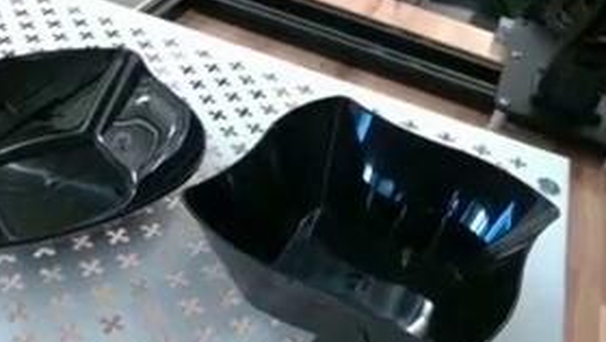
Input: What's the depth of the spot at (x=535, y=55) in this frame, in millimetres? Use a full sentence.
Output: From where the picture was taken, the spot at (x=535, y=55) is about 717 millimetres away.
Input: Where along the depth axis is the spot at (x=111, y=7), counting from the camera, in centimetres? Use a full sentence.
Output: The spot at (x=111, y=7) is at a depth of 34 centimetres.
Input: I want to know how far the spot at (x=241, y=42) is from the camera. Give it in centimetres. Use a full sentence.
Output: The z-distance from the camera to the spot at (x=241, y=42) is 67 centimetres.
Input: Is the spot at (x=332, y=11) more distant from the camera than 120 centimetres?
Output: no
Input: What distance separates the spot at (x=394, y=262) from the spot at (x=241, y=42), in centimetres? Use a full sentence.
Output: The actual distance between the spot at (x=394, y=262) and the spot at (x=241, y=42) is close to 47 centimetres.
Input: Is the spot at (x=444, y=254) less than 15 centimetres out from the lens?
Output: no
